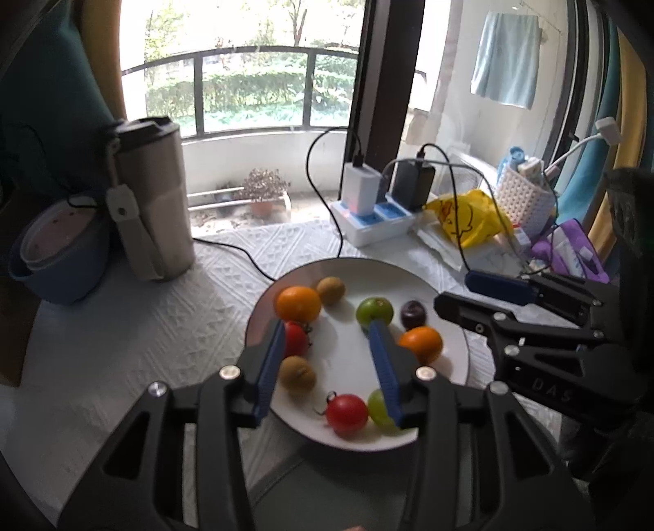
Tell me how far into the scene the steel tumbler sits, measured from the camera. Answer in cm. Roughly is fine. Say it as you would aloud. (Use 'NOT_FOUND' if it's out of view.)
Seventeen centimetres
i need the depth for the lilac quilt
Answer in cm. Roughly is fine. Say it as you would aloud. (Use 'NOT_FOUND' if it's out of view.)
NOT_FOUND
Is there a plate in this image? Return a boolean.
True
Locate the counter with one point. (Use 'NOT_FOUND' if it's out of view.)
135,327
